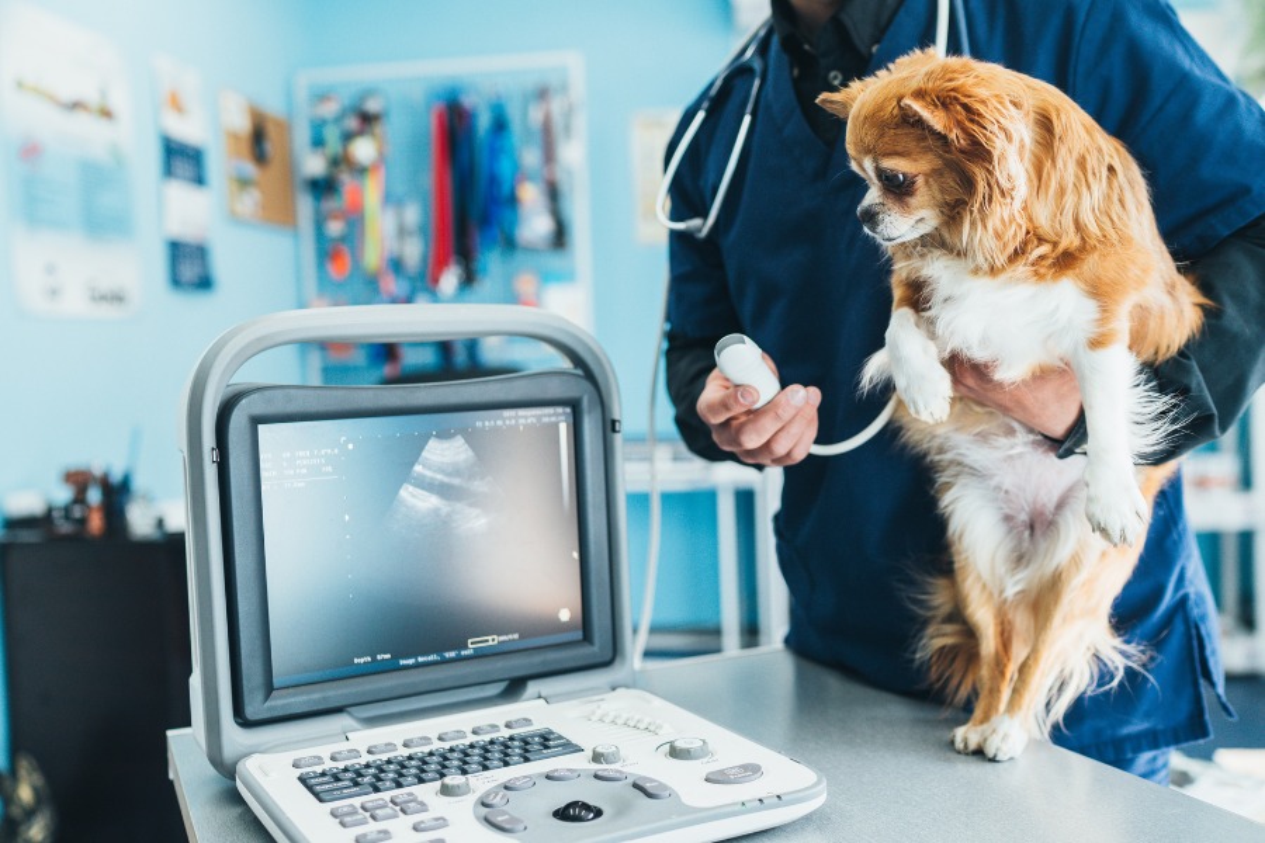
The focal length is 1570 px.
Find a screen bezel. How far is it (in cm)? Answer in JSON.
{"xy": [399, 402], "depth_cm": 114.1}
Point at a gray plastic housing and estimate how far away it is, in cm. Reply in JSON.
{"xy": [210, 533], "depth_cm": 107.1}
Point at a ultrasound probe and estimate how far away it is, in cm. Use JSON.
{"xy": [769, 387], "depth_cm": 116.2}
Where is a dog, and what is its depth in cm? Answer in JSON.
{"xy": [1021, 309], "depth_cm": 107.0}
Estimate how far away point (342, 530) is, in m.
1.121
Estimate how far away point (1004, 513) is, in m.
1.242
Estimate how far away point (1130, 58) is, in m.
1.148
